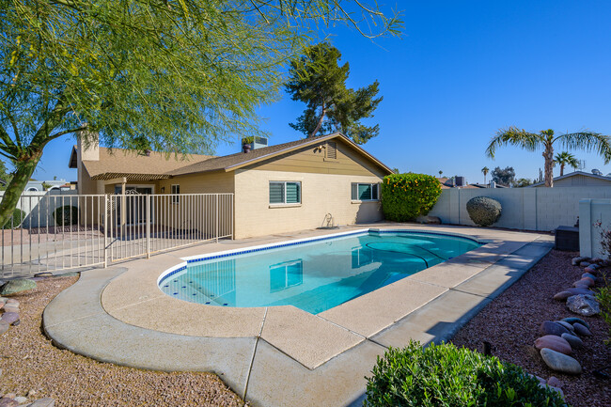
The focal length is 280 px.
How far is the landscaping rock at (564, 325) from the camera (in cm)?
335.4
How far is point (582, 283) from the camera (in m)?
4.922
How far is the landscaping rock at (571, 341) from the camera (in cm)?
303.9
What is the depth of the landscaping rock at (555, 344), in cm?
292.0
